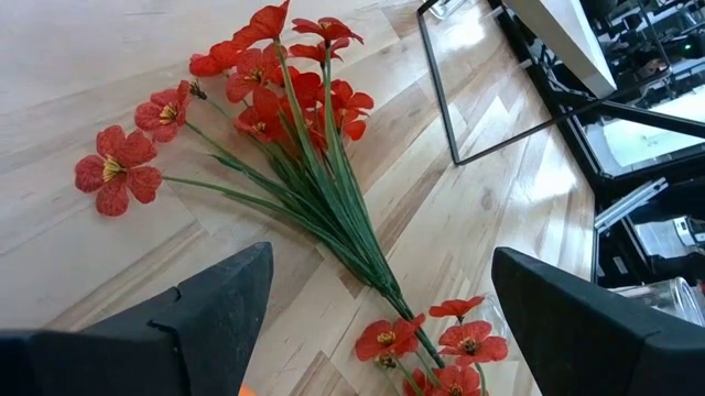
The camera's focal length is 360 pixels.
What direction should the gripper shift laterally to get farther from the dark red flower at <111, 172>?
right
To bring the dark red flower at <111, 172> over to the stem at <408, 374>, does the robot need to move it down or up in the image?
down
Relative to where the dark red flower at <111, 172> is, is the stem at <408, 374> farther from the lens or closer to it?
farther
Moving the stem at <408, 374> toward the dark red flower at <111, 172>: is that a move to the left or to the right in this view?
left
